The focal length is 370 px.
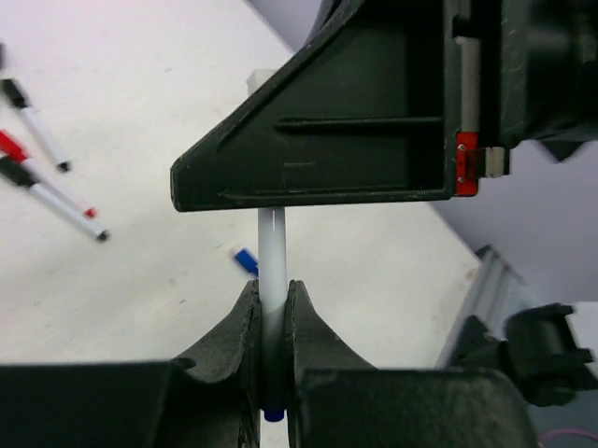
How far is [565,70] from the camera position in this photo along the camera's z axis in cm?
12.3

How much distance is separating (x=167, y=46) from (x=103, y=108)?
0.17 meters

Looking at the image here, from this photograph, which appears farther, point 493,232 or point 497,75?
point 493,232

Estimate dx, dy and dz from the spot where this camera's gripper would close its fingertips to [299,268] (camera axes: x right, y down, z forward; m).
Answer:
(0.002, 0.023, 0.269)

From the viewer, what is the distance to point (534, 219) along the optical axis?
608mm

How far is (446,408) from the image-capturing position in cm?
3.1

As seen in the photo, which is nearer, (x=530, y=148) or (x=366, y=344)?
(x=366, y=344)

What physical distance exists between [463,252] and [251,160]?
1.981 feet

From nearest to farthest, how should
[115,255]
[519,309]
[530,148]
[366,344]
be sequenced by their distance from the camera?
1. [115,255]
2. [366,344]
3. [530,148]
4. [519,309]

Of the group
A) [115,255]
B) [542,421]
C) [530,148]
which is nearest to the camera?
[115,255]

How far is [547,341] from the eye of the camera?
361mm

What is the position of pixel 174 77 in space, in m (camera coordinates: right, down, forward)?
(-0.170, -0.194, 0.472)

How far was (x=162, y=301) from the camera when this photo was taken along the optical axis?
31.6 cm

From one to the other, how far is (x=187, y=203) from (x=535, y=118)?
0.12 m

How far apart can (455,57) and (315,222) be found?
37.1 cm

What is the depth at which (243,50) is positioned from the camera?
591 millimetres

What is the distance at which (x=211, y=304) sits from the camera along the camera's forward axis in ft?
1.11

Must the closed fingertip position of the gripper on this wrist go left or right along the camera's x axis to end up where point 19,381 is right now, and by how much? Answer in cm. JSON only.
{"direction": "left", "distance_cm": 1.7}

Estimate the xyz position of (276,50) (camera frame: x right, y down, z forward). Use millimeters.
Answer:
(-51, -315, 648)

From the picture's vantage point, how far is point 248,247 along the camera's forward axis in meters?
0.39

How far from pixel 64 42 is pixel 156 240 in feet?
0.87

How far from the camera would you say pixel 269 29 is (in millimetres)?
677

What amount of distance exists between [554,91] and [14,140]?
0.39m

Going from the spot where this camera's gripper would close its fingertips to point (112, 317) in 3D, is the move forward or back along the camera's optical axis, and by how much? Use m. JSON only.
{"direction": "forward", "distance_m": 0.141}

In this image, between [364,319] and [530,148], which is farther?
[530,148]

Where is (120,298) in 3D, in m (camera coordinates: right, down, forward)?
(-0.153, 0.059, 0.300)

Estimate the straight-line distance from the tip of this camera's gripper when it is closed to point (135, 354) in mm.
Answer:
200
